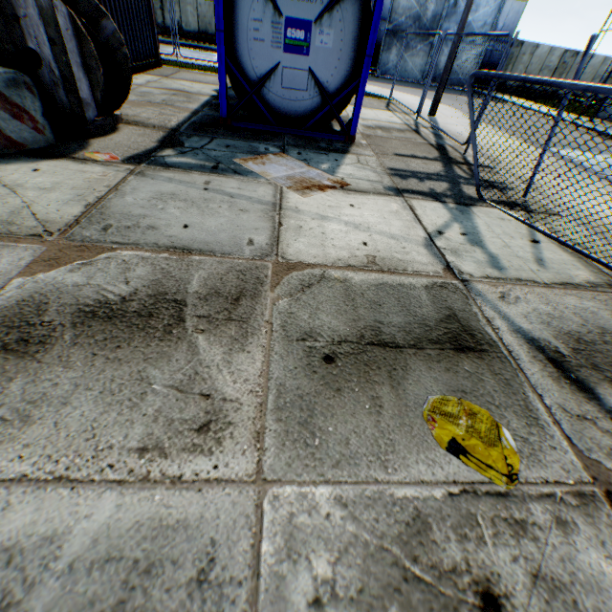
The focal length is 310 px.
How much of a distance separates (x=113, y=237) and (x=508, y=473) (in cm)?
357

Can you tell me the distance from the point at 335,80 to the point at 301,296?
5.78 meters

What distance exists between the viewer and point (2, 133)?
12.7 ft

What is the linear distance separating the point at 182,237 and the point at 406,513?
9.48 feet

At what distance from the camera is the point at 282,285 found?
271 centimetres

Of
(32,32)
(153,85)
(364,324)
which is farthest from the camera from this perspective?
(153,85)

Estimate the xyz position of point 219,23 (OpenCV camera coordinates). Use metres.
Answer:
(-1.56, -5.08, 5.50)

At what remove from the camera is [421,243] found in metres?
3.65

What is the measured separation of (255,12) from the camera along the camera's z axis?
5473 millimetres

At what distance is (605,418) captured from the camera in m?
2.08

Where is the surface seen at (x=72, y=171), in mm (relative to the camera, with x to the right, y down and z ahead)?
(-2953, -1697, 3865)

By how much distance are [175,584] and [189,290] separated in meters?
1.84

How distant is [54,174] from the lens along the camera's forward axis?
12.3ft

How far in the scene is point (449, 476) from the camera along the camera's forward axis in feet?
5.44

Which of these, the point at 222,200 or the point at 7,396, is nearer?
the point at 7,396

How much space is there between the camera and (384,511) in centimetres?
150

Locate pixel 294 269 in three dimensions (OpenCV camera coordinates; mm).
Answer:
(-114, -350, 2912)

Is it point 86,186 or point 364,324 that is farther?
point 86,186

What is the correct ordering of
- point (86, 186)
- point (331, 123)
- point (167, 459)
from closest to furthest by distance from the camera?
point (167, 459), point (86, 186), point (331, 123)

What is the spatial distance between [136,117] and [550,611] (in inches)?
325

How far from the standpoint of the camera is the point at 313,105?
21.3 feet

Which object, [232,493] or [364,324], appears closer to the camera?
[232,493]

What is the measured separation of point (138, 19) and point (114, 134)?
7815 mm
